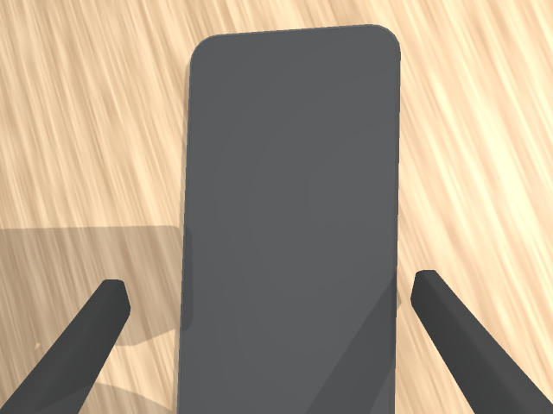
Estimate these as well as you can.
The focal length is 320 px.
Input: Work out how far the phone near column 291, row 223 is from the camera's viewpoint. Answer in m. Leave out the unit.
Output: 0.102
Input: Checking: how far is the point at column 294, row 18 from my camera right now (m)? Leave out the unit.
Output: 0.113
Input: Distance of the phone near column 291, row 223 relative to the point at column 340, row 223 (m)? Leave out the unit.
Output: 0.016
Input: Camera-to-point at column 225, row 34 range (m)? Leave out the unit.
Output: 0.109
